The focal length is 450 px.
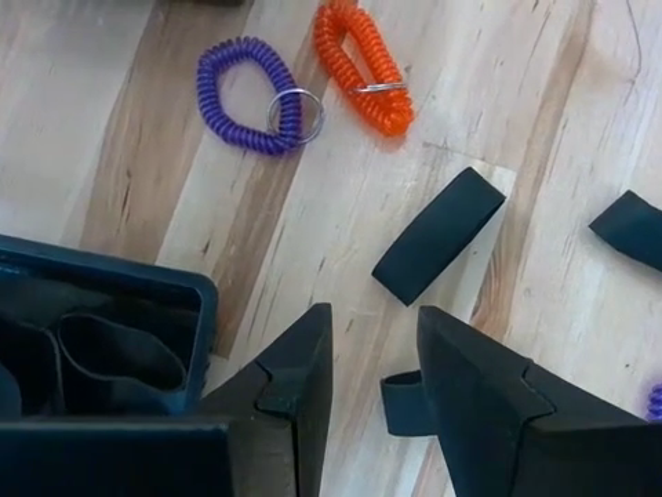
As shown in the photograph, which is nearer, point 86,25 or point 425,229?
point 425,229

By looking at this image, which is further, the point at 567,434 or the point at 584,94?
the point at 584,94

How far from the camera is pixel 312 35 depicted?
19.5 centimetres

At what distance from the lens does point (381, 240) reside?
0.185 m

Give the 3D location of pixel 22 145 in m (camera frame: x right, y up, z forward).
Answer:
(-0.139, 0.046, 0.199)

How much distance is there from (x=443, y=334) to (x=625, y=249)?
0.395 feet

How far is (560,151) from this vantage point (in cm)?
18.4

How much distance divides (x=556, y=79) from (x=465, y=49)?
40mm

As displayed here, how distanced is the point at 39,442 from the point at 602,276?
0.194m

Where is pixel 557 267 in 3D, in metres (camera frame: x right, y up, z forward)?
(0.091, -0.008, 0.179)

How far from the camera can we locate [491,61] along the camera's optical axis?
18.9 cm

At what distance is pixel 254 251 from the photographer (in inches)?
7.39

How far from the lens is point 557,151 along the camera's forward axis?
7.24 inches

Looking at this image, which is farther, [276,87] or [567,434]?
[276,87]

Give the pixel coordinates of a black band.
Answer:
(402, 405)

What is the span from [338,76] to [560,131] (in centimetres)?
9.5

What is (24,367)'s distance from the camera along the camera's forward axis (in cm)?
16.5

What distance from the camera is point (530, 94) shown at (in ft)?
0.613
